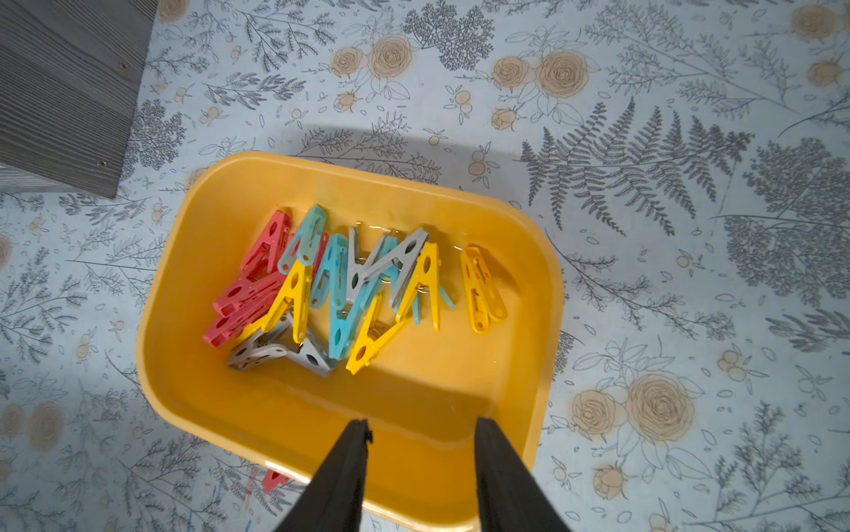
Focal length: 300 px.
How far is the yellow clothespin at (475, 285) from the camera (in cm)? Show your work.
Real size ≈ 5.0 cm
Edge pixels: (461, 252), (489, 319)
Apparent size = √((489 - 461)² + (319 - 252)²) = 73 px
Distance from the camera = focal length × real size / apparent size = 300 × 5.0 / 73 = 20.5 cm
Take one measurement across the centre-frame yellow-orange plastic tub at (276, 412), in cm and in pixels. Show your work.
Real size ≈ 24.6 cm
Edge pixels: (150, 293), (549, 386)
Apparent size = √((549 - 150)² + (386 - 293)²) = 410 px
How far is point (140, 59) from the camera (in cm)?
31.1
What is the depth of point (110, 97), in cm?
28.9
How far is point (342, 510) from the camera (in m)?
0.07
